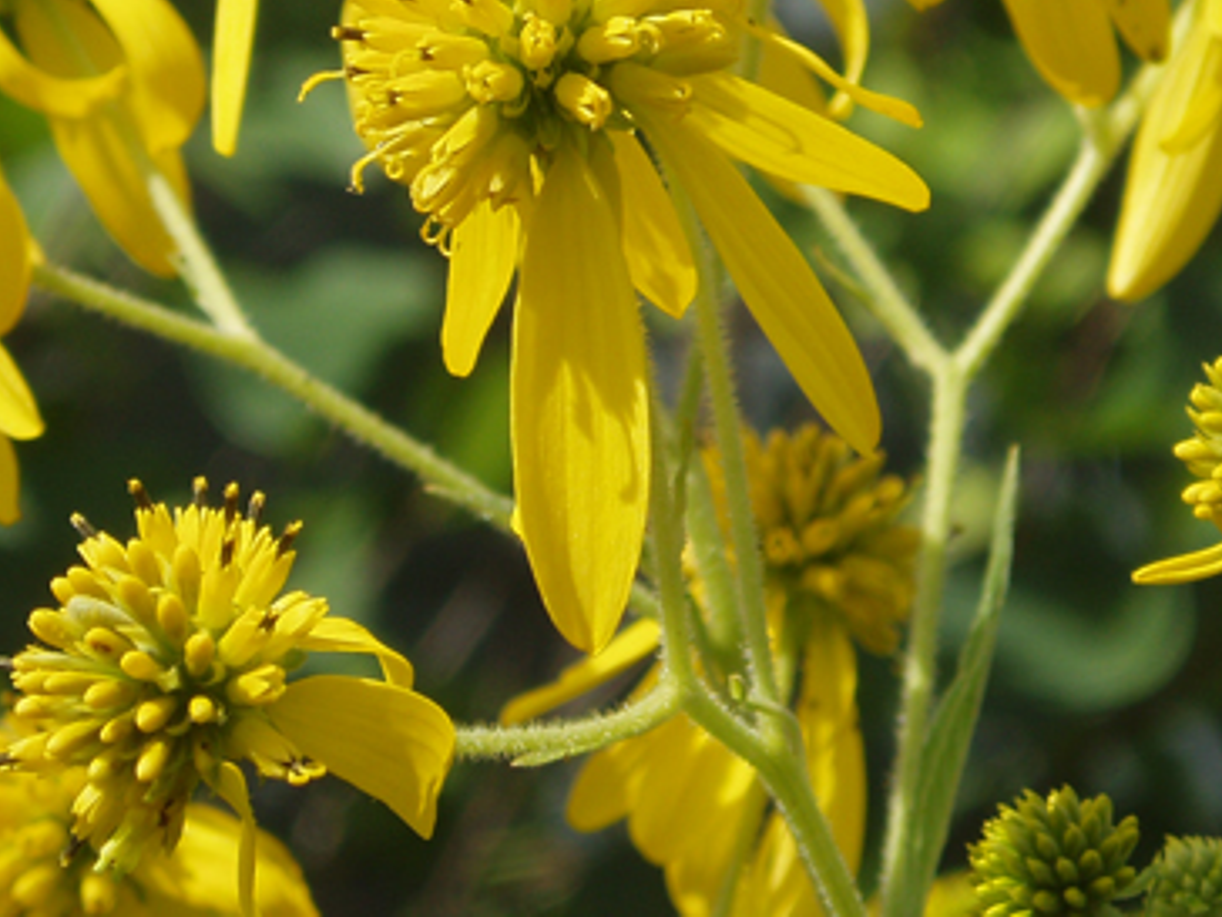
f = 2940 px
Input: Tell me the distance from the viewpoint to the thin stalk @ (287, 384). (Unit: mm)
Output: ~110 millimetres
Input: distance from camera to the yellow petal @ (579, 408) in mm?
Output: ~95 millimetres
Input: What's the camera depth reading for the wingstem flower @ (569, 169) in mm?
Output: ~98 millimetres
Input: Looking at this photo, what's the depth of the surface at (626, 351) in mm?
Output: ~96 millimetres
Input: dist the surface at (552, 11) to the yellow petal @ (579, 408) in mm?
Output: ~13 millimetres
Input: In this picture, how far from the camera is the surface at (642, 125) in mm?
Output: ~98 millimetres
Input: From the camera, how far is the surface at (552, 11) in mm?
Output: ~96 millimetres
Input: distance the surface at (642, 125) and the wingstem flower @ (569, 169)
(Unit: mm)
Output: ~3 millimetres
